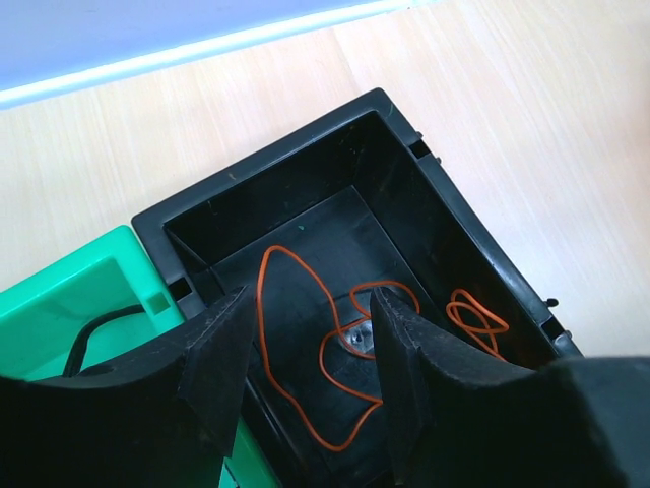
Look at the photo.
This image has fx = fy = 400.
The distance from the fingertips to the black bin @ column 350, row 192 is 4.1 inches.
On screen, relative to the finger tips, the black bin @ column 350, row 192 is higher.
